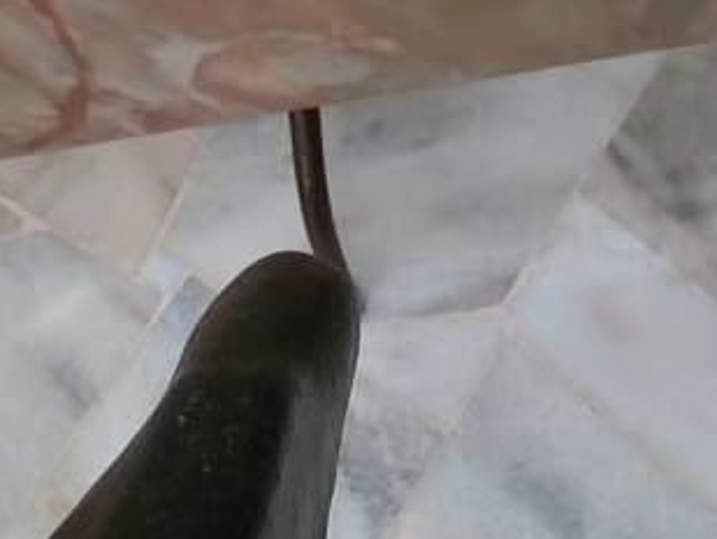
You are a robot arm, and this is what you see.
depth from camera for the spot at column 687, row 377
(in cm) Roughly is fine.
66

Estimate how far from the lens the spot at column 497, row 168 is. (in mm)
760

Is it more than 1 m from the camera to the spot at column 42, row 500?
no

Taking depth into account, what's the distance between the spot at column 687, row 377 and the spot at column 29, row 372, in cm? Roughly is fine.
54

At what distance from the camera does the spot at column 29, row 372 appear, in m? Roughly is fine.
0.83

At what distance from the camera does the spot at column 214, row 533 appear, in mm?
62

